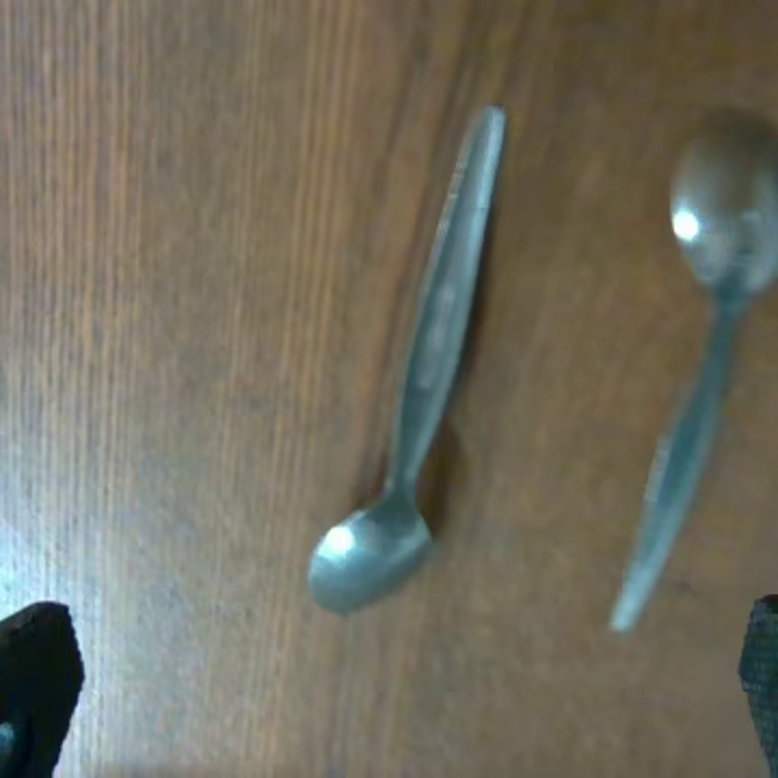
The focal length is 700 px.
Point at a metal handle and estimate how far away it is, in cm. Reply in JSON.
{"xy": [450, 277], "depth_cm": 16.2}
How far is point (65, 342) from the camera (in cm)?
16.3
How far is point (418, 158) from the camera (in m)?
0.16
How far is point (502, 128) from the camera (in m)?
0.16
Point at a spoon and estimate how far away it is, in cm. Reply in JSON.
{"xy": [733, 193], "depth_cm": 16.6}
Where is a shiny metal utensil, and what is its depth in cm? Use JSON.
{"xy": [374, 550], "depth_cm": 17.2}
